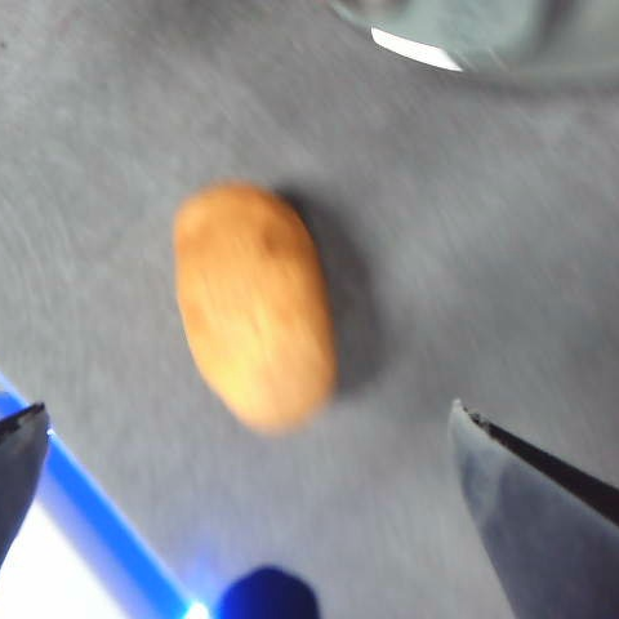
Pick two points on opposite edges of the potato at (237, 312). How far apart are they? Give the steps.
Real span ≈ 5.7 cm
Edge pixels: (183, 326), (327, 290)
Span in pixels = √((327 − 183)² + (326 − 290)²) = 148 px
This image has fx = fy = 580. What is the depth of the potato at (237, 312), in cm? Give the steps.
Depth = focal length × real span / span in pixels = 580 × 5.7 / 148 = 22.3 cm
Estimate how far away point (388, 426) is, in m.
0.243
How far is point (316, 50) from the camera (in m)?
0.258
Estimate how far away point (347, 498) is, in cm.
24.5
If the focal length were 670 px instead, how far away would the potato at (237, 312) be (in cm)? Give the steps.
Depth = focal length × real span / span in pixels = 670 × 5.7 / 148 = 25.8 cm
